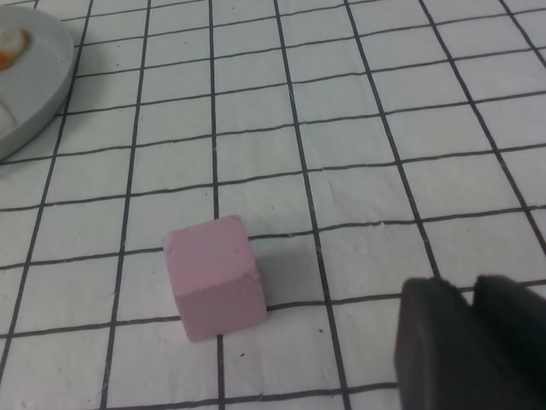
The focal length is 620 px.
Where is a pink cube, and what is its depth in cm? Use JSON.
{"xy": [213, 276], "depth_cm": 24.3}
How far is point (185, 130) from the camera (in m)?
0.368
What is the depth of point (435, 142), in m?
0.328
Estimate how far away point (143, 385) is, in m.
0.255
